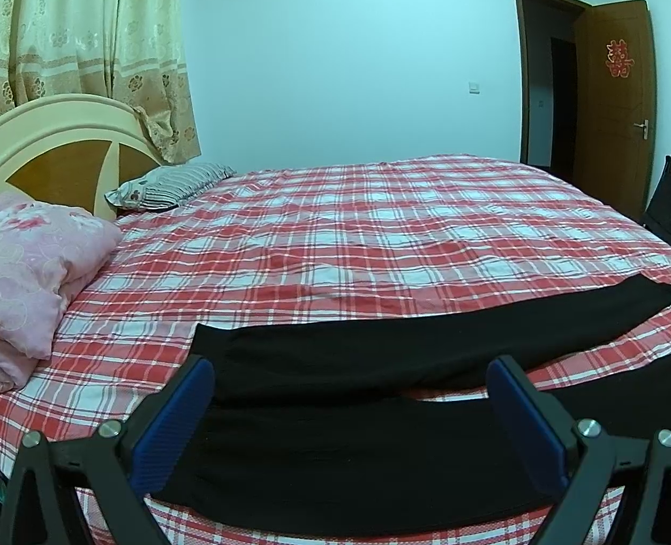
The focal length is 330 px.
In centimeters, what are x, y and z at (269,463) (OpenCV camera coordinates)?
(-6.5, 18.3, 27.2)

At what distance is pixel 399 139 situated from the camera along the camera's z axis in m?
2.221

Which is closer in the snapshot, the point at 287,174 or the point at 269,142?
the point at 287,174

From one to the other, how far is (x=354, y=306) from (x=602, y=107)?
10.042 ft

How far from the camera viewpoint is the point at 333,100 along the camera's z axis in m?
2.080

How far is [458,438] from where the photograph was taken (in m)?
0.280

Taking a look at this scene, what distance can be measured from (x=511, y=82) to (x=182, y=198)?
2.478 meters

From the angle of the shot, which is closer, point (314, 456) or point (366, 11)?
point (314, 456)

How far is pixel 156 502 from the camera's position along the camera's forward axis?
0.232 metres

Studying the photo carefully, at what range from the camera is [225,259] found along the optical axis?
2.251ft

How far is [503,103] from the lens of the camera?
6.835 ft

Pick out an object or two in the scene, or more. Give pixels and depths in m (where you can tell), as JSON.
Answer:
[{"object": "striped pillow", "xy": [171, 186], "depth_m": 1.154}, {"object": "open door", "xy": [615, 103]}, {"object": "folded pink quilt", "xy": [10, 274]}, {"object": "round headboard", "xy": [37, 146]}, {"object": "red plaid bed", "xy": [358, 232], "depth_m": 0.765}]

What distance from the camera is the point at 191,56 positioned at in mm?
1835

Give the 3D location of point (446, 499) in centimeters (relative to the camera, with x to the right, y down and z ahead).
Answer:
(9.6, 20.3, 22.9)

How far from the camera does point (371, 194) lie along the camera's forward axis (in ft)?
3.402

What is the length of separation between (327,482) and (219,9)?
2676 millimetres

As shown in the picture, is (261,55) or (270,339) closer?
(270,339)

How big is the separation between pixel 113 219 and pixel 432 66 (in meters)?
2.244
